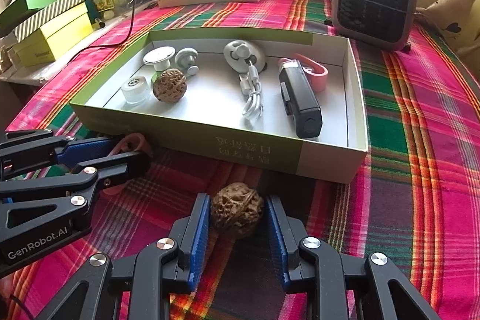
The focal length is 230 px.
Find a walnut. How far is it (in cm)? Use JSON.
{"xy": [237, 215], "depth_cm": 10.7}
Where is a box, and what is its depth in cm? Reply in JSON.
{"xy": [259, 150], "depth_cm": 13.2}
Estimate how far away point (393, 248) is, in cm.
10.2
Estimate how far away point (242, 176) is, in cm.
14.9
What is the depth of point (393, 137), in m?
0.15
